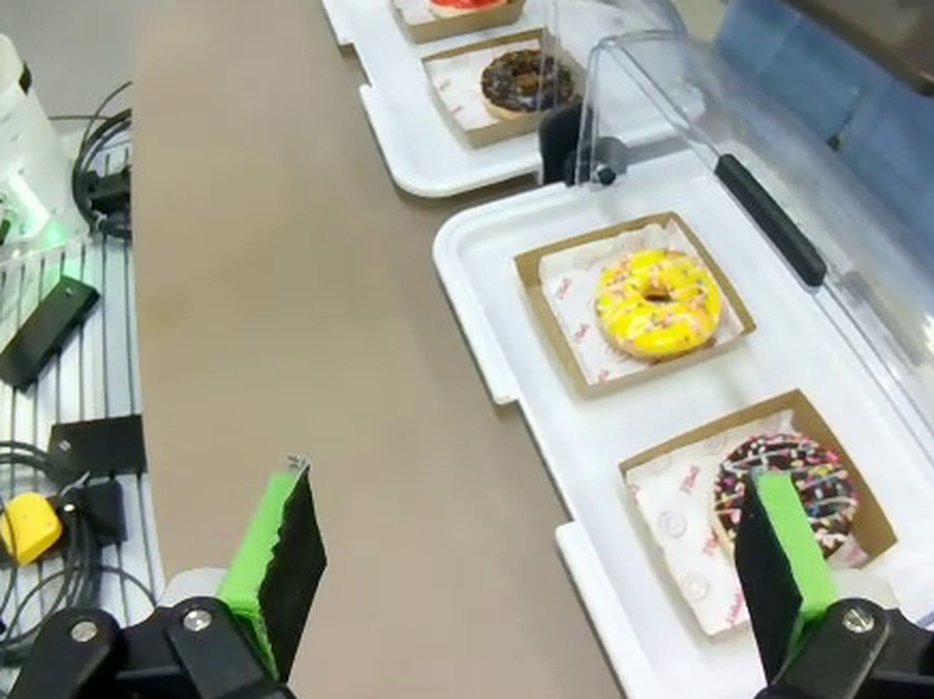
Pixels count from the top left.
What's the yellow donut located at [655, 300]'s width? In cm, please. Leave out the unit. 9.0
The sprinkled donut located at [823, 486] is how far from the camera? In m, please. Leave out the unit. 0.438
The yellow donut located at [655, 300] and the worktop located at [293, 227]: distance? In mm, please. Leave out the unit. 320
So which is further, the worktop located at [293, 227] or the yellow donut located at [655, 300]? worktop
